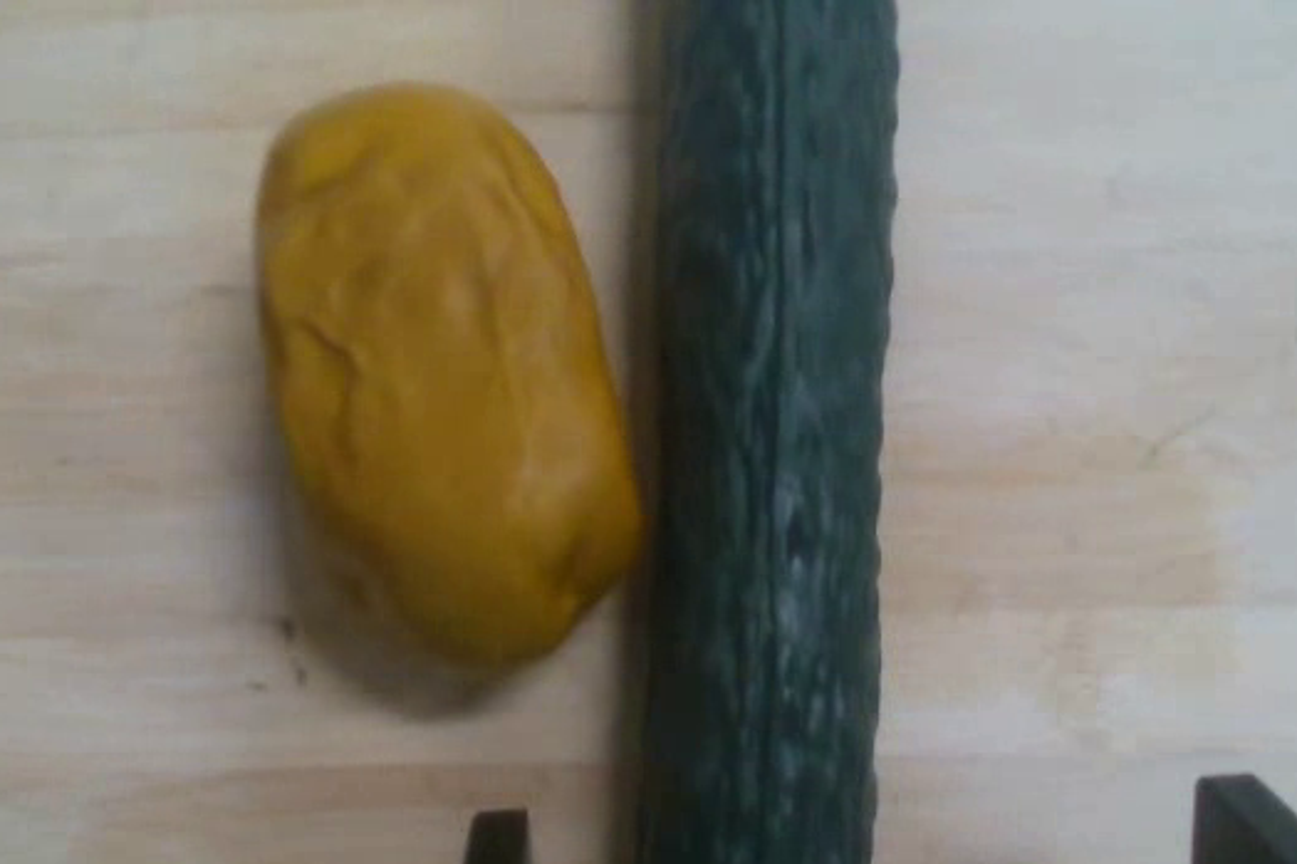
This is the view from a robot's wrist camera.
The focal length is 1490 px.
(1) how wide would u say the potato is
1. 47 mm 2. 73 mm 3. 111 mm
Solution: 1. 47 mm
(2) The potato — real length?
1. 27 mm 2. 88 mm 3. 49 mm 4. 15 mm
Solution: 2. 88 mm
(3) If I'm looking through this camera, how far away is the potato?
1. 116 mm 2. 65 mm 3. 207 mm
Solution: 3. 207 mm
